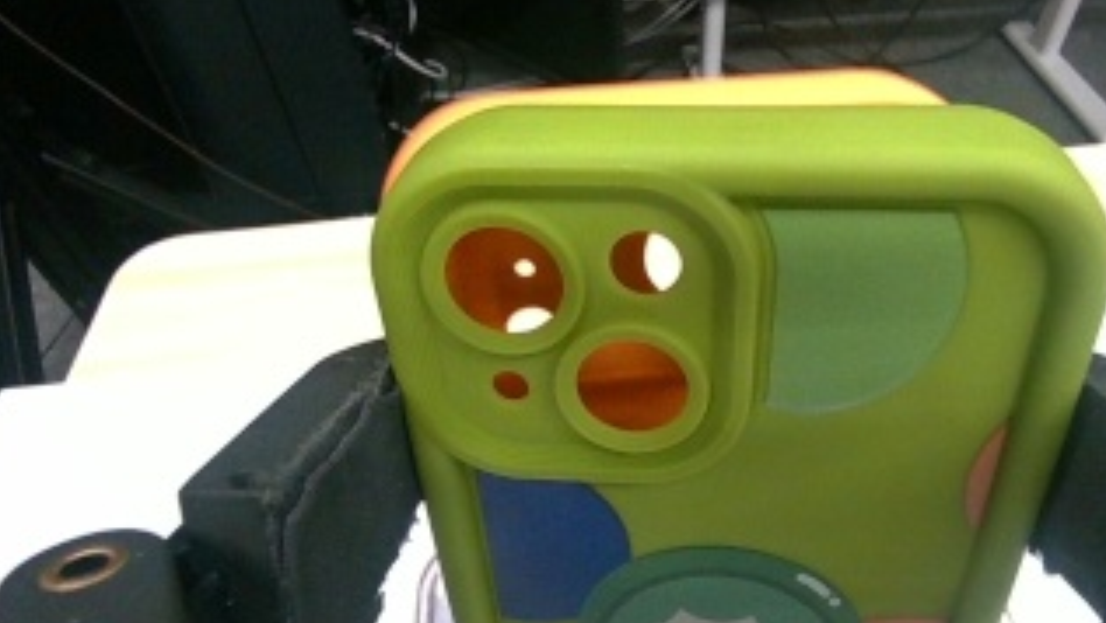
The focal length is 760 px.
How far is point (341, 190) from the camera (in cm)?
122.2
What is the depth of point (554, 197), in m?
0.071
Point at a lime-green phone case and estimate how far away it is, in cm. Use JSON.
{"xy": [743, 309], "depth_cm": 7.3}
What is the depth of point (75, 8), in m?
0.962
